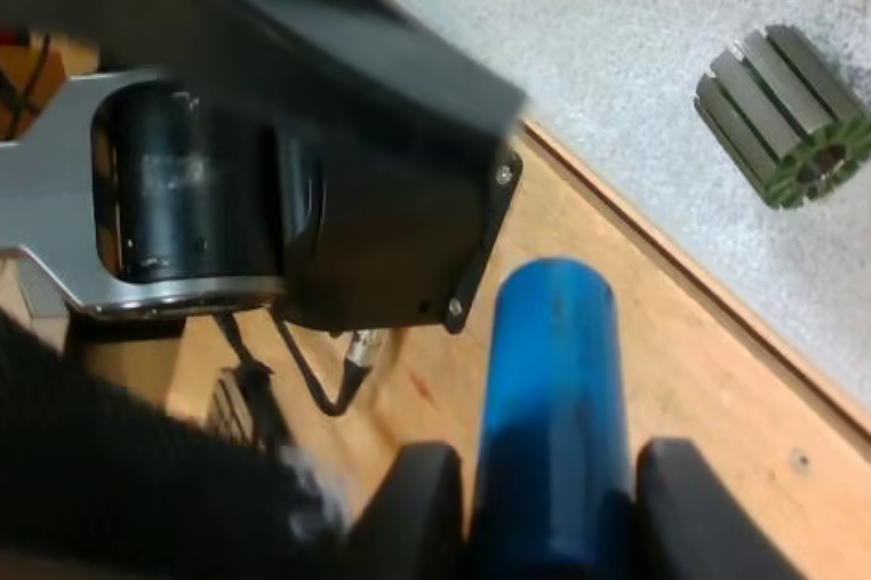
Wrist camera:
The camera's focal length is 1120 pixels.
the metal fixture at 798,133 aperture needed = 3.8 cm
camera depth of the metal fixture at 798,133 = 31.9 cm
